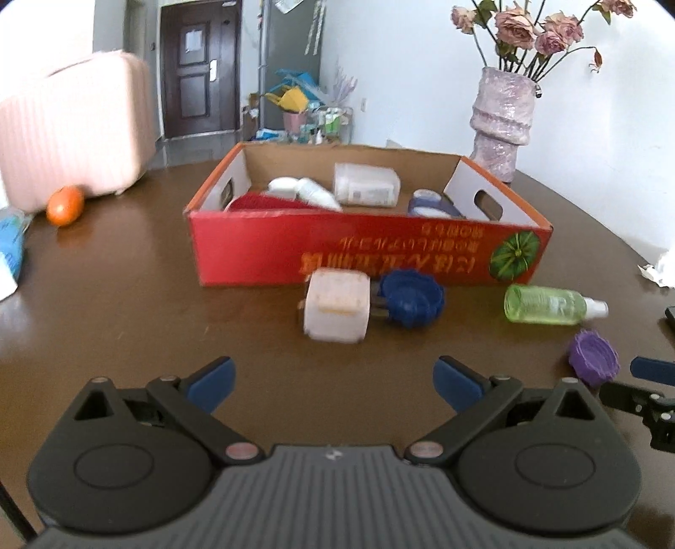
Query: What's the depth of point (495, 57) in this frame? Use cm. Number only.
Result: 71.5
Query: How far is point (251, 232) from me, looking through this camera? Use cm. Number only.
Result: 22.4
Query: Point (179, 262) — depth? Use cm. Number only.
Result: 28.0
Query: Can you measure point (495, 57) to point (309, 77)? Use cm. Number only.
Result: 186.6
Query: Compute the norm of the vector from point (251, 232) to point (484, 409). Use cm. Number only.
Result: 19.5
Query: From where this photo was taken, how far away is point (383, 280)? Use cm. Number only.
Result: 24.7
